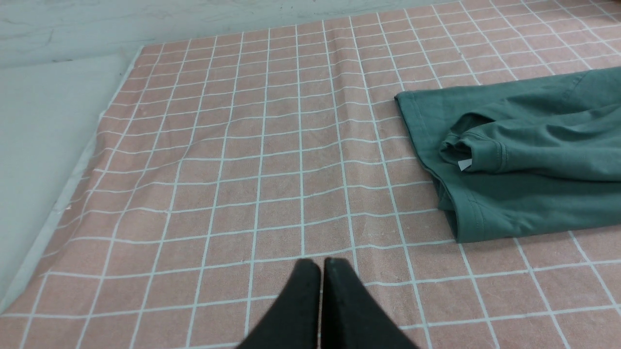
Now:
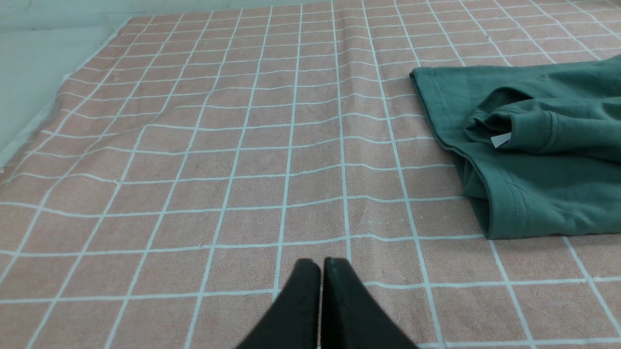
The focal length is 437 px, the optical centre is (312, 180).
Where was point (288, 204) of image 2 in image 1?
[305, 223]
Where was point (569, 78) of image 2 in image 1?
[523, 100]
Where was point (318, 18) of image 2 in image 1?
[312, 39]
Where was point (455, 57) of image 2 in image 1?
[432, 77]
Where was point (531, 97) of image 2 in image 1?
[492, 119]
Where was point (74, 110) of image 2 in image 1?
[116, 147]
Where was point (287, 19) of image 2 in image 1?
[285, 42]
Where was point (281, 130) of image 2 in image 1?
[292, 156]
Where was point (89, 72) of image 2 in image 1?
[119, 108]
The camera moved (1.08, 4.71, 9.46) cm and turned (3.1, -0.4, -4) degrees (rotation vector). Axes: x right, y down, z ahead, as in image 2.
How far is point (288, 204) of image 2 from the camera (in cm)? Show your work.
Same point in image 1: (305, 223)
Lens distortion: small
Without the rotation = (305, 223) rotated by (-3.1, 0.4, 4) degrees = (304, 247)
Parallax in y = 247 - 204 = 43 px
Pixels from centre = 247 - 180 = 67 px
Depth = (focal length · move down - pixels from centre · move ahead) / parallax = (437 · 4.71 - 67 · 9.46) / 43 = (2058.27 - 633.82) / 43 = 1424.45 / 43 = 33.1 cm
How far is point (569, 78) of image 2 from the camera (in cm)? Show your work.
Same point in image 1: (523, 100)
Lens distortion: small
Without the rotation = (523, 100) rotated by (-3.1, 0.4, 4) degrees = (529, 139)
Parallax in y = 139 - 78 = 61 px
Pixels from centre = 139 - 180 = -41 px
Depth = (focal length · move down - pixels from centre · move ahead) / parallax = (437 · 4.71 - (-41) · 9.46) / 61 = (2058.27 - (-387.86)) / 61 = 2446.13 / 61 = 40.1 cm
